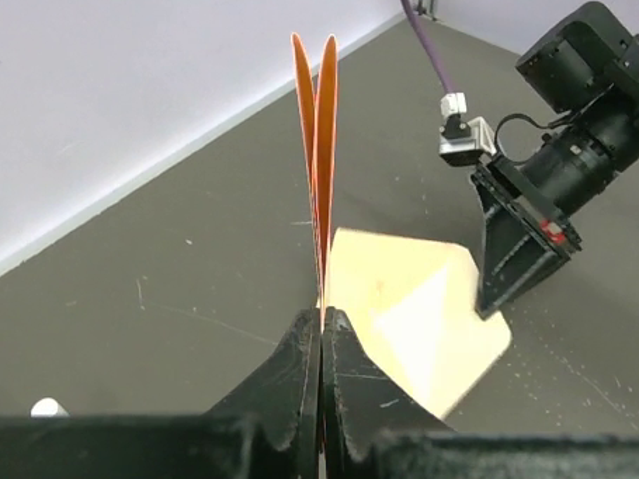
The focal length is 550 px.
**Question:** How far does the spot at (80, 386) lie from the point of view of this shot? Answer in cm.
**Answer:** Approximately 50.4 centimeters.

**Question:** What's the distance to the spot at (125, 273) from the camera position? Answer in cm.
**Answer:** 59.1 centimeters.

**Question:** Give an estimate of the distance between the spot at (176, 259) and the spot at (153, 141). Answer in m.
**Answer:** Approximately 0.184 meters.

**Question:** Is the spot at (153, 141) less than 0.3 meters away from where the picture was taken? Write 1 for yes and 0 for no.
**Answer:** 0

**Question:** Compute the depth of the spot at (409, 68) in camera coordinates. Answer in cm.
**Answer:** Approximately 80.2 centimeters.

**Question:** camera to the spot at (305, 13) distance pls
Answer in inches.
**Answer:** Roughly 30.5 inches.

